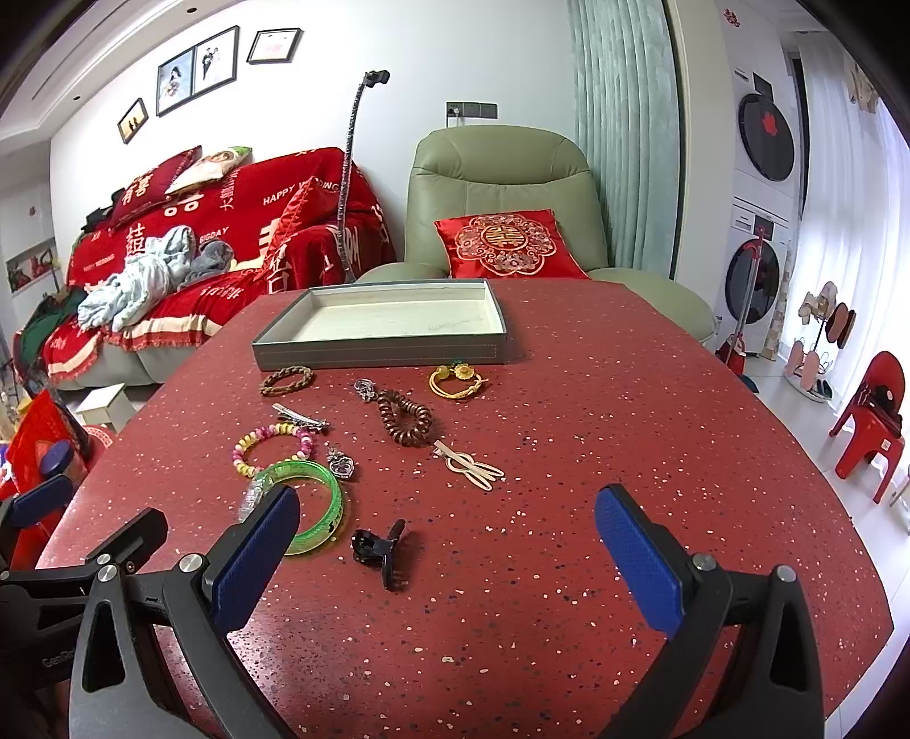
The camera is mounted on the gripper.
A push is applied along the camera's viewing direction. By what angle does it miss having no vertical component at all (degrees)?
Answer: Around 30°.
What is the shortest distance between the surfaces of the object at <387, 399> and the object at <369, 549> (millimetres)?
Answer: Around 81 millimeters.
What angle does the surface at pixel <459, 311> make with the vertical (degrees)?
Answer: Around 89°.
